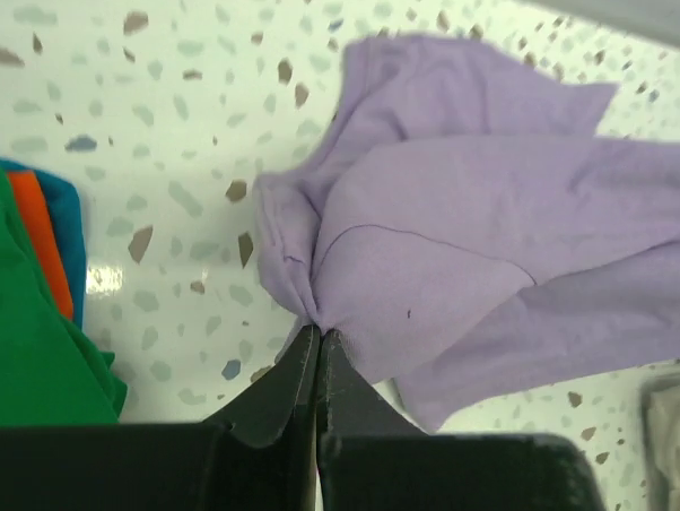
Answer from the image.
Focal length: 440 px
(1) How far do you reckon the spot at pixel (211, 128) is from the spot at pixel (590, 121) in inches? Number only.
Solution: 15.7
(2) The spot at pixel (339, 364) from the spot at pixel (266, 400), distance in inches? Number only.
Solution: 1.0
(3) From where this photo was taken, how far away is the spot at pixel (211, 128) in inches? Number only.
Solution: 13.5
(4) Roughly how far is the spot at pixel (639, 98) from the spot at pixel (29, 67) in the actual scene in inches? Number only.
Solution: 24.6
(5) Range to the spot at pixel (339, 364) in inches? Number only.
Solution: 4.2
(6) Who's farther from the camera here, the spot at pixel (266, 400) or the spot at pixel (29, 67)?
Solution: spot at pixel (29, 67)
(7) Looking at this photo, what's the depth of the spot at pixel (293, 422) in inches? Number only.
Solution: 2.9
